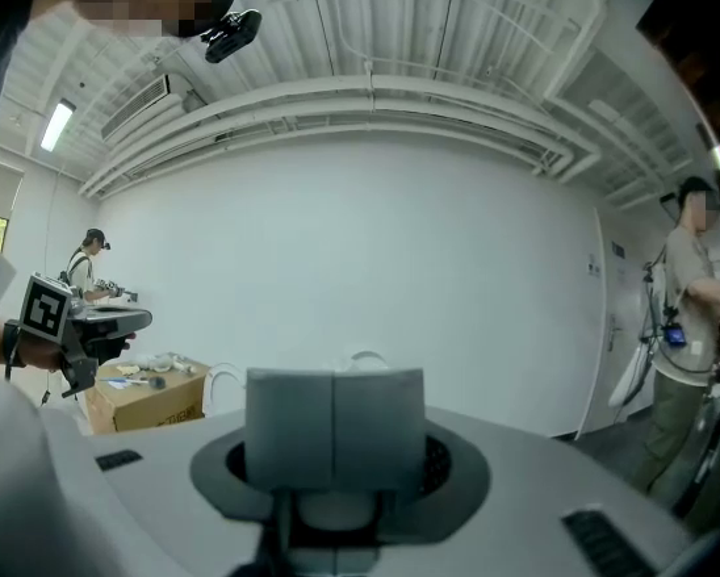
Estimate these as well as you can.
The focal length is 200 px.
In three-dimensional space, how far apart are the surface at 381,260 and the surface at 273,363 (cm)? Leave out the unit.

95.1

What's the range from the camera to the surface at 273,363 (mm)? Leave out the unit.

1171

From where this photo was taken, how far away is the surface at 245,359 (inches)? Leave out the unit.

46.8

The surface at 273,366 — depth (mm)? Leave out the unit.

1169

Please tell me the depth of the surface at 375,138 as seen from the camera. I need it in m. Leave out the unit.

1.266

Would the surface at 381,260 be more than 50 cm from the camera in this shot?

Yes.

